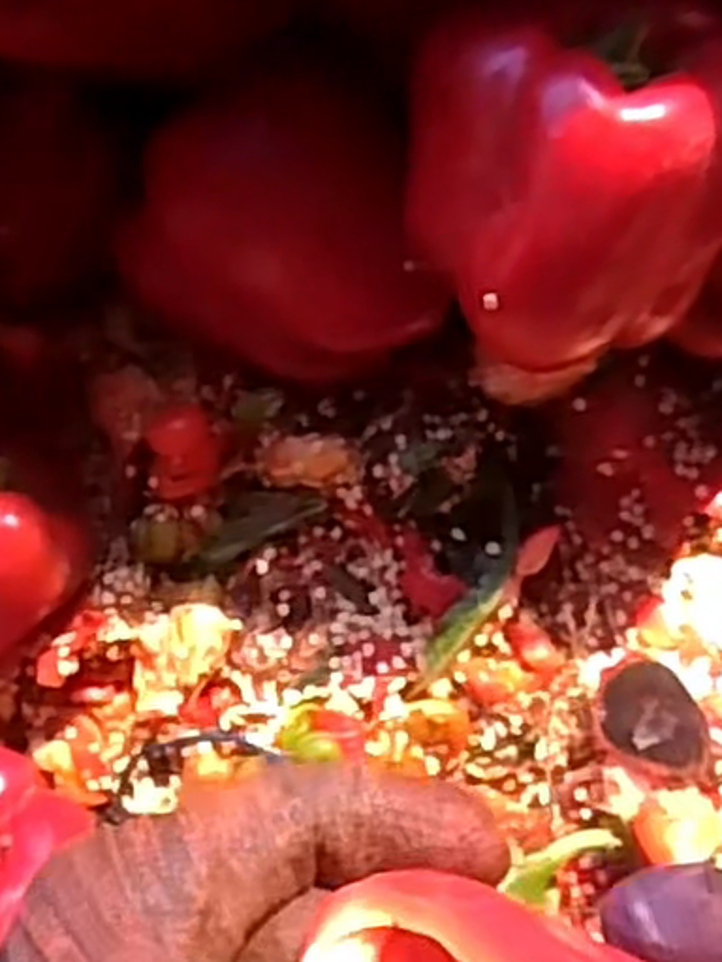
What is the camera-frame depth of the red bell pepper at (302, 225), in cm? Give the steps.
Edges: (127, 279), (438, 279)
Physical size parallel to the image plane: about 9.7 cm
Apparent size = 438 - 127 = 311 px
Focal length: about 1270 px
Depth = focal length * physical size / apparent size = 1270 * 9.7 / 311 = 39.6 cm
